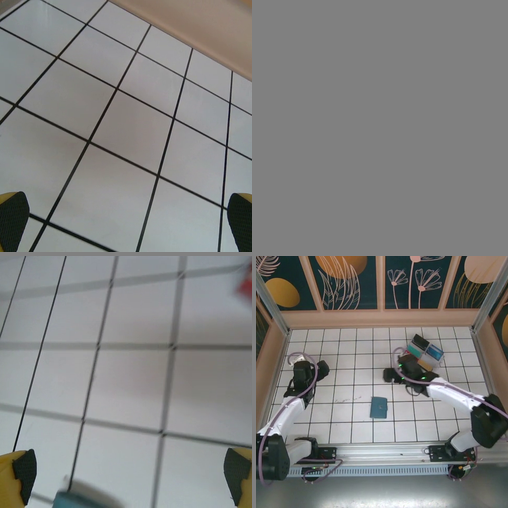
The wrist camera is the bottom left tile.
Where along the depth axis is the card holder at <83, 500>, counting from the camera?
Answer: Around 8.7 inches.
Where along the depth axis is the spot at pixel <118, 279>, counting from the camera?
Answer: Around 11.8 inches.
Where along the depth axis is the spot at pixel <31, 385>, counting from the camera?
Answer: Around 11.9 inches.
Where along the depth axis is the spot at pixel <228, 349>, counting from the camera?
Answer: Around 8.7 inches.
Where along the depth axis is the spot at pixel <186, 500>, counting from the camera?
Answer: Around 7.7 inches.
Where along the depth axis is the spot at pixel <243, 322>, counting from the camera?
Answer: Around 8.8 inches.
